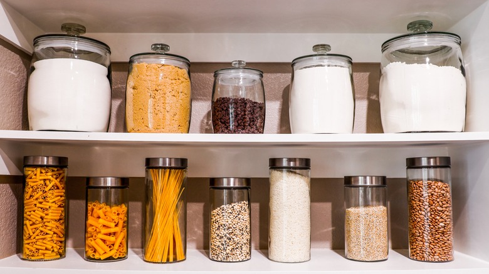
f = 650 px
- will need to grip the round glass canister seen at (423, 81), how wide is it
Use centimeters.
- About 21.3 cm across.
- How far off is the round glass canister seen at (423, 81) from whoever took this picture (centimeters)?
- 158.8 cm from the camera.
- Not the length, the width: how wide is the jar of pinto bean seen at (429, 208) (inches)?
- Just about 4.2 in.
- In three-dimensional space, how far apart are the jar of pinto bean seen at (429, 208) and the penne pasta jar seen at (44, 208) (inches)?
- The distance is about 37.4 in.
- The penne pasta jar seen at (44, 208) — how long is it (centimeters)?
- Maybe 25.7 cm.
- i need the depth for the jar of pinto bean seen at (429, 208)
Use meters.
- The jar of pinto bean seen at (429, 208) sits about 1.605 m away.
